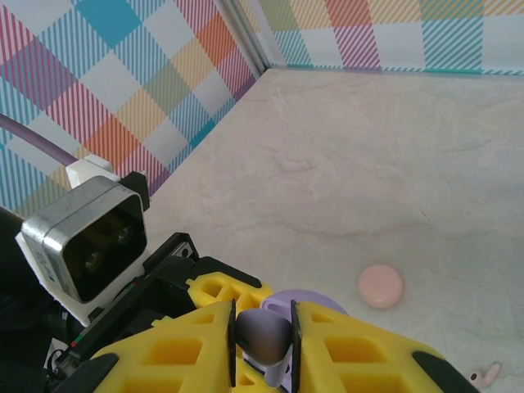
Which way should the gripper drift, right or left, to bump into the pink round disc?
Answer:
right
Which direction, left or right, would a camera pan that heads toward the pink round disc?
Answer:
right
